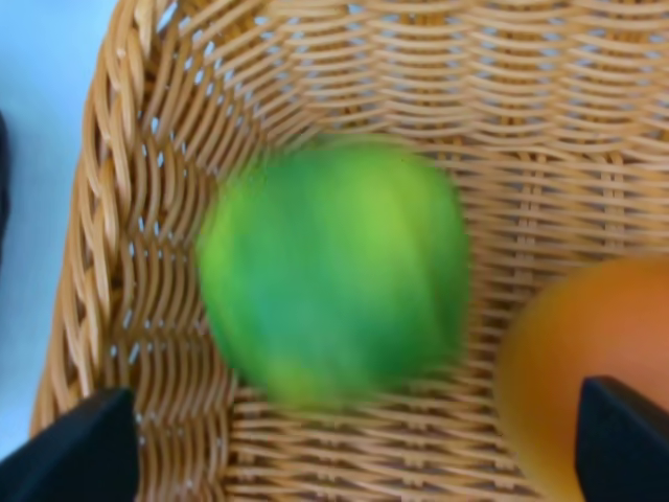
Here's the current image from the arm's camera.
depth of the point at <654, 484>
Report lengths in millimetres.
93 millimetres
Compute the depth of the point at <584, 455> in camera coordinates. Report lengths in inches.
4.6 inches
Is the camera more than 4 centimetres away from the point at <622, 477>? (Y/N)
Y
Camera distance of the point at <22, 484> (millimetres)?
85 millimetres
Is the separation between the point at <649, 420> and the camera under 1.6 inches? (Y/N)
N
